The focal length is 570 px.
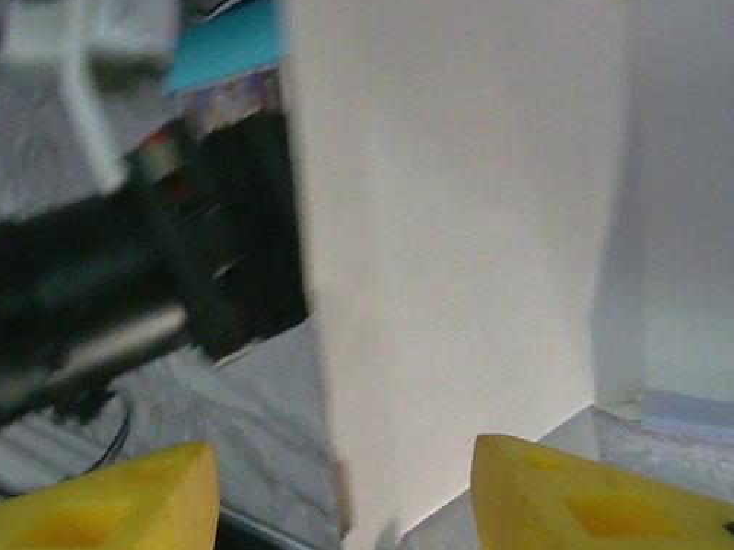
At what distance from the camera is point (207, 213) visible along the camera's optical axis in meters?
0.143

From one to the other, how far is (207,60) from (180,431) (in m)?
0.286

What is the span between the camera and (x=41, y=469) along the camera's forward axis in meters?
0.564

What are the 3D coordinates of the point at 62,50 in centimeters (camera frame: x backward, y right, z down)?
(-15.6, -8.8, -6.5)

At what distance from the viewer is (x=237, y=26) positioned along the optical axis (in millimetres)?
314

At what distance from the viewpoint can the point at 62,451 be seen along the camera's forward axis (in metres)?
0.541

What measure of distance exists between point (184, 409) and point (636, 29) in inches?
15.40

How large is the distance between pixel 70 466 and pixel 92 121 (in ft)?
1.615

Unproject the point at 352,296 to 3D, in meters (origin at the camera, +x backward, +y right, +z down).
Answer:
(-0.164, -0.004, 0.006)

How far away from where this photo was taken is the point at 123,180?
0.155m

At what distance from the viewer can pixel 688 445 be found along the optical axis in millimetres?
282

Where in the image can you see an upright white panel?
(453, 222)

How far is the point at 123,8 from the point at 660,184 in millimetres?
233

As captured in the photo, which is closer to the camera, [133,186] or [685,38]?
[133,186]

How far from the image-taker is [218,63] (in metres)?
0.333

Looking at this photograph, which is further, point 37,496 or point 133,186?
point 133,186

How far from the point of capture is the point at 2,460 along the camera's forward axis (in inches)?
23.65

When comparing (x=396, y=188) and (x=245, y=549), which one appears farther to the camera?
(x=245, y=549)
